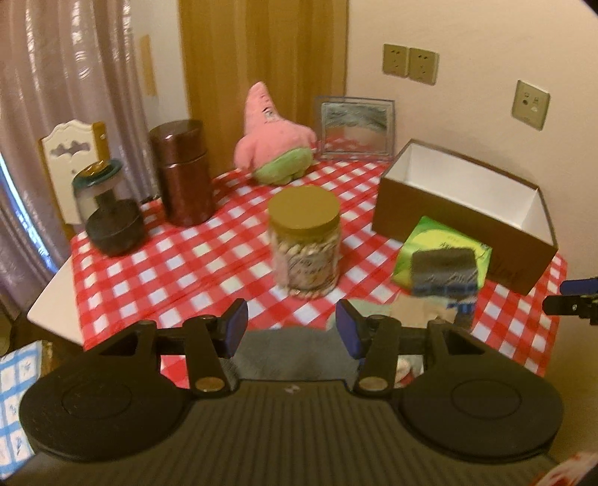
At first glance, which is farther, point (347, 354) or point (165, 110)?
point (165, 110)

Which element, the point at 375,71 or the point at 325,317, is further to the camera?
the point at 375,71

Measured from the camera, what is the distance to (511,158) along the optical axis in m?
0.479

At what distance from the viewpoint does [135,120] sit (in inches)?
44.61

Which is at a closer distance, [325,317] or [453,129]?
[325,317]

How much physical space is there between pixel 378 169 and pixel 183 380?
66.0 centimetres

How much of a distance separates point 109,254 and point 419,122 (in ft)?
2.614

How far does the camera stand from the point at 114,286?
15.86 inches

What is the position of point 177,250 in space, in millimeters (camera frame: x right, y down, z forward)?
(-207, 24, 477)

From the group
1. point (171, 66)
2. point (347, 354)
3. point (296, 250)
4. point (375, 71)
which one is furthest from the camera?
point (375, 71)

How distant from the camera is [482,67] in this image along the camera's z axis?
0.434 meters

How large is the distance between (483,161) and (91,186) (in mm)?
828

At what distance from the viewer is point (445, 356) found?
0.067 m

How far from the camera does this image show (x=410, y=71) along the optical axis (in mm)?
591

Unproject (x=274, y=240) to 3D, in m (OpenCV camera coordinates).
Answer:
(-0.022, 0.004, 0.356)

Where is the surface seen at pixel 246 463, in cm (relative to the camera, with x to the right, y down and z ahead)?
(-0.8, 4.0, 3.7)

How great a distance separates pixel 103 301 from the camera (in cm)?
37.4

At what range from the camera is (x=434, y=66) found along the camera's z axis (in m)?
0.531

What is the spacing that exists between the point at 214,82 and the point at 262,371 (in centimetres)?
58.6

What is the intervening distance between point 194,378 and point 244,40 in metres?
0.683

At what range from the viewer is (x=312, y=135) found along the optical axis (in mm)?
685

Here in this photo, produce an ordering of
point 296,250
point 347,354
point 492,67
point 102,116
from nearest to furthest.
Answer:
point 347,354
point 296,250
point 492,67
point 102,116

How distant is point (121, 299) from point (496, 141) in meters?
0.830
